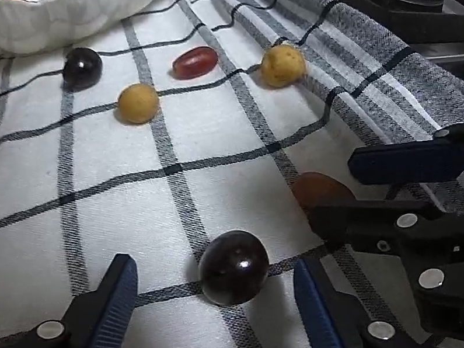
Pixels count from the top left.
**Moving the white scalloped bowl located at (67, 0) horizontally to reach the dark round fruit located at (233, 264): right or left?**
right

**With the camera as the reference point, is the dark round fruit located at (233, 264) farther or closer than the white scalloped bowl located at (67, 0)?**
closer

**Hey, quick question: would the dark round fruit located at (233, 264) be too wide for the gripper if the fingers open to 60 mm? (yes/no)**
no

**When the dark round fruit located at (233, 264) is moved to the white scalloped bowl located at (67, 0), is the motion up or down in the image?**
up

